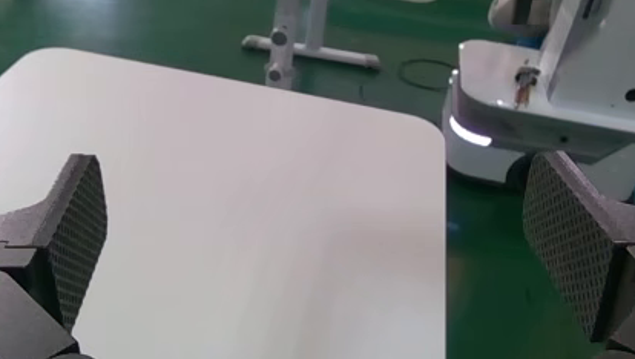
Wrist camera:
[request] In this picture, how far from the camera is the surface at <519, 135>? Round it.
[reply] I'd estimate 205 cm.
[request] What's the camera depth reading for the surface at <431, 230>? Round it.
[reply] The surface at <431, 230> sits about 75 cm away.
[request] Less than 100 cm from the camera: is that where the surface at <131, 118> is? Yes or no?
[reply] Yes
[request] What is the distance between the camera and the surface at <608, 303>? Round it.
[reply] The depth is 13 cm.
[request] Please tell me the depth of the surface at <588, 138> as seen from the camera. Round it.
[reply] 200 cm.
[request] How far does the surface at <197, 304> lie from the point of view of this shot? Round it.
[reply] Looks like 62 cm.
